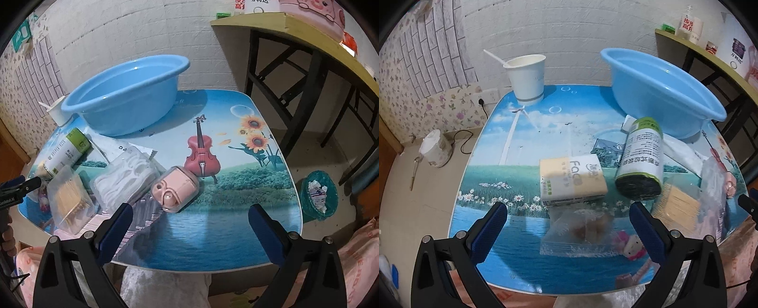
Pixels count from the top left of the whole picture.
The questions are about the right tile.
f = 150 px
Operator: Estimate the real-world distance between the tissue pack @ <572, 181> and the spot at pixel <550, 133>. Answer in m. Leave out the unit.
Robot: 0.094
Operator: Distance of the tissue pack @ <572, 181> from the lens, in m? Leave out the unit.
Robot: 0.136
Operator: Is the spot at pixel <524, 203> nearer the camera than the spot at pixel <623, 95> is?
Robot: Yes
